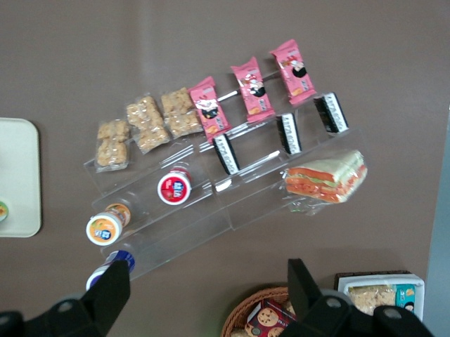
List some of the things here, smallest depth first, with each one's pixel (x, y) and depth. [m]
wrapped sandwich: [334, 178]; 0.388 m
small plastic bottle: [104, 228]; 0.459 m
small plastic bottle: [174, 187]; 0.459 m
black and white package: [222, 145]; 0.481 m
black and white package: [286, 123]; 0.485 m
black and white package: [328, 107]; 0.490 m
pink snack packet: [249, 76]; 0.544 m
pink snack packet: [214, 122]; 0.551 m
pink snack packet: [299, 85]; 0.554 m
red cookie box: [268, 319]; 0.594 m
small plastic bottle: [4, 211]; 0.595 m
white tray: [20, 175]; 0.597 m
clear plastic display rack: [157, 232]; 0.640 m
brown wicker basket: [238, 318]; 0.647 m

